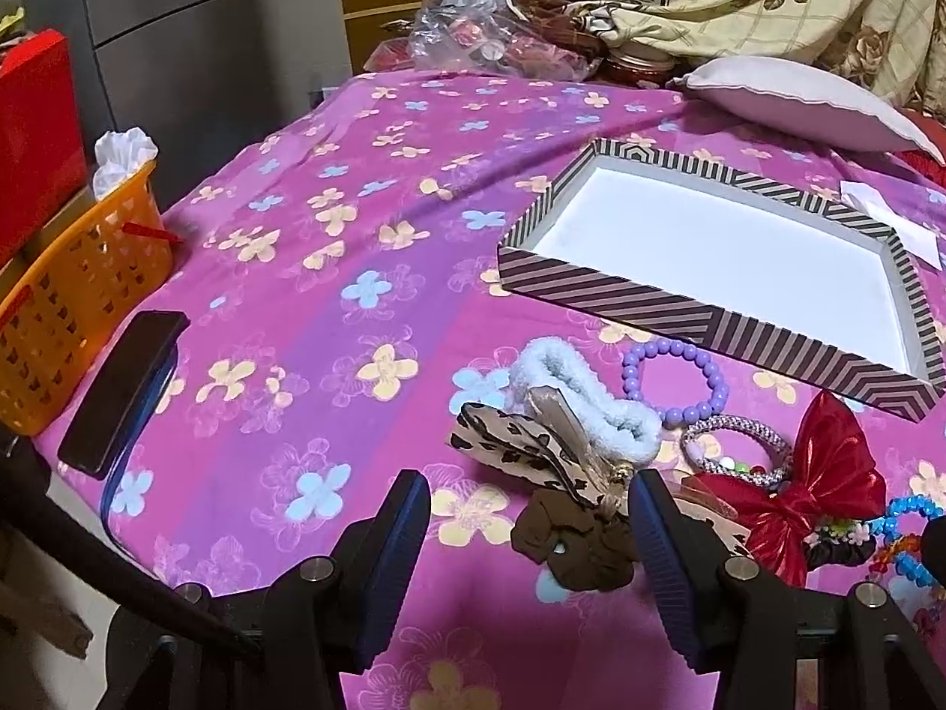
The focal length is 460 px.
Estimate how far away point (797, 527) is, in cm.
17.7
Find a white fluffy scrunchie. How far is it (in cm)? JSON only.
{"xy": [622, 431], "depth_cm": 20.3}
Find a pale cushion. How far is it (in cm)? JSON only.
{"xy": [797, 99], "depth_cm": 46.2}
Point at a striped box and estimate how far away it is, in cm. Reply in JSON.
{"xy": [738, 336], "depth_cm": 26.6}
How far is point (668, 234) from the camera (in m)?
0.374
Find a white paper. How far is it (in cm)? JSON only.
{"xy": [863, 197], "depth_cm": 42.5}
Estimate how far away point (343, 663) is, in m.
0.062
